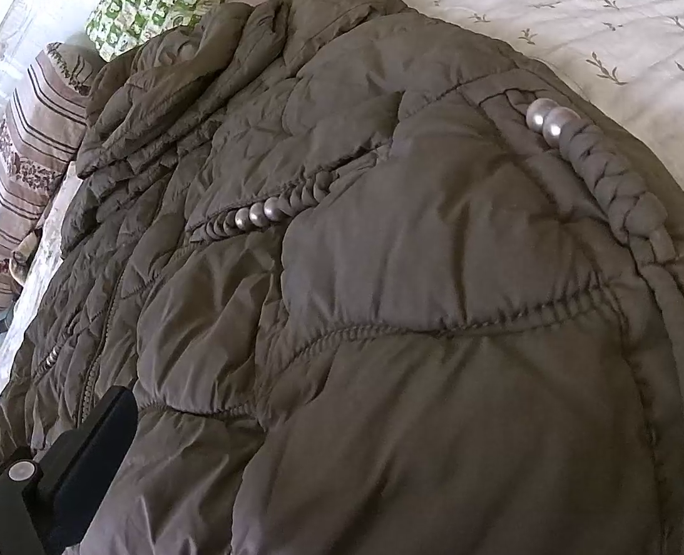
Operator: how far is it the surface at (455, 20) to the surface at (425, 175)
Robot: approx. 0.231 m
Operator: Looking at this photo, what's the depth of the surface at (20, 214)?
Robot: approx. 0.673 m
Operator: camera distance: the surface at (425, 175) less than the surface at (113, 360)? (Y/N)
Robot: Y
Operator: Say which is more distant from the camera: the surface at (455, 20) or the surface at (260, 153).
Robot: the surface at (455, 20)
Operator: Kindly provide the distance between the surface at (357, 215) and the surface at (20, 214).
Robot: approx. 0.952 m
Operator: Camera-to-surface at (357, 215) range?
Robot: approx. 0.119 m
